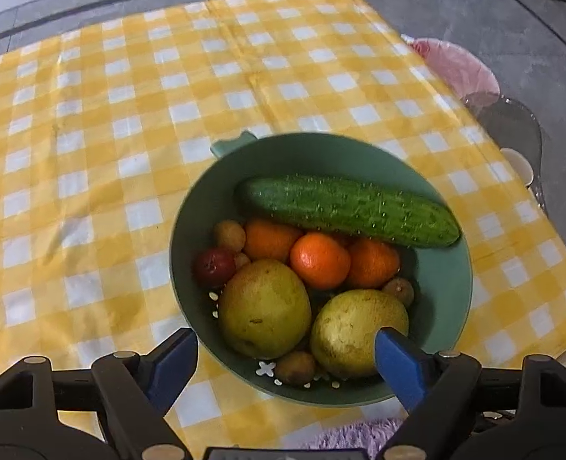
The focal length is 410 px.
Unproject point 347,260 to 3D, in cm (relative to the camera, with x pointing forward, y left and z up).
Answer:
(28.3, -4.5, -2.1)

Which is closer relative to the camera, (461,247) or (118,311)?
(461,247)

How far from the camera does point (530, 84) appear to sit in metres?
1.267

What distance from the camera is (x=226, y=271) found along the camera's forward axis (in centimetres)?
27.2

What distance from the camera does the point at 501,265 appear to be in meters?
0.349

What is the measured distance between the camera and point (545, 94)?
1.250 meters

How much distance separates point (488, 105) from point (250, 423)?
27.02 inches

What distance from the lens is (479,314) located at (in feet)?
1.055

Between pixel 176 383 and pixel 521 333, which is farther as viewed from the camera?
pixel 521 333

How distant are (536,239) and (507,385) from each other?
357 mm

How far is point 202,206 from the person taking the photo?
273 millimetres

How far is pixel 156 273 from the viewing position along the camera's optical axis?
31.1 centimetres

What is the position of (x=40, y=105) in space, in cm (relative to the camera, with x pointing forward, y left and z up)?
(39.6, 27.6, 14.3)

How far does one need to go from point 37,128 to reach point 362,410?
41.5 centimetres

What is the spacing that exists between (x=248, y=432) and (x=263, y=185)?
0.562ft

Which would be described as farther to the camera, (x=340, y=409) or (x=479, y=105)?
(x=479, y=105)

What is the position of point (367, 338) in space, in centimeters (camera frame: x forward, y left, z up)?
(24.3, -5.2, -6.6)

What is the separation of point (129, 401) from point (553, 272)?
0.414 m

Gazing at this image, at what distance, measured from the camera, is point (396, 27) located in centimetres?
133.7

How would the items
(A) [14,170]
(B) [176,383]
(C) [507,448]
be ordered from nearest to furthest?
1. (C) [507,448]
2. (B) [176,383]
3. (A) [14,170]

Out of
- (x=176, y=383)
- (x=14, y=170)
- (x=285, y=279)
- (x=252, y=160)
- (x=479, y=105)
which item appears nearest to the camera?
(x=176, y=383)

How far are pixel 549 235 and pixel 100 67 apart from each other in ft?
1.793

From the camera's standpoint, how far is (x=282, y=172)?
30.6 cm
